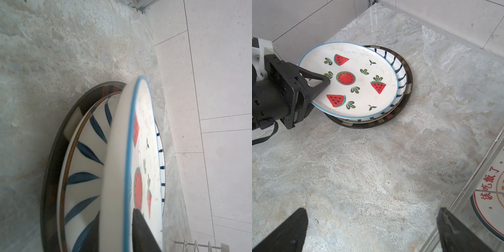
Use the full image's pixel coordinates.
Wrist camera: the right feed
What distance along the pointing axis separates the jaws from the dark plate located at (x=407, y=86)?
Estimated 0.261 meters.
